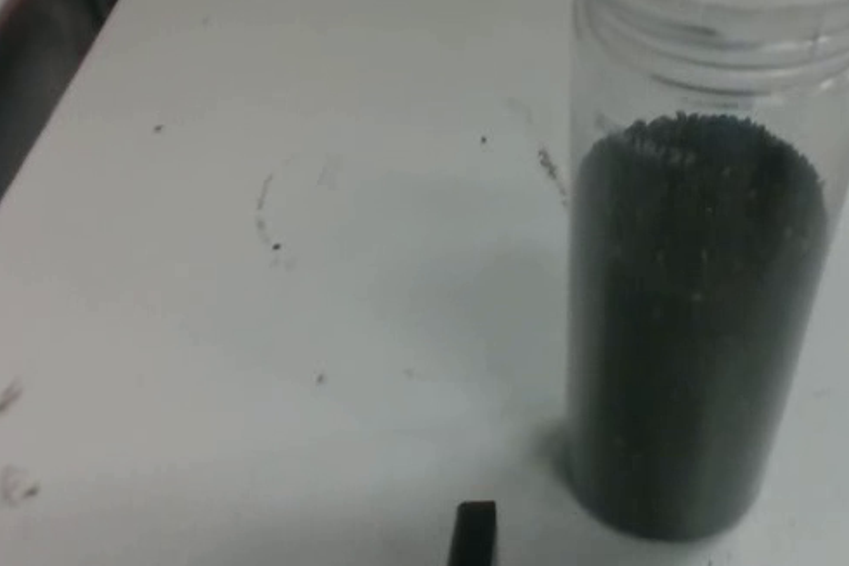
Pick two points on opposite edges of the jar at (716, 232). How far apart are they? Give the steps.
Real size ≈ 6.0 cm
Edges: (570, 228), (830, 236)
Size in pixels = √((830 - 570)² + (236 - 228)²) = 260 px
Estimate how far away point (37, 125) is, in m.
0.850
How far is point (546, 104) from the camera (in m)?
0.462
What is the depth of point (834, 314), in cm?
38.0
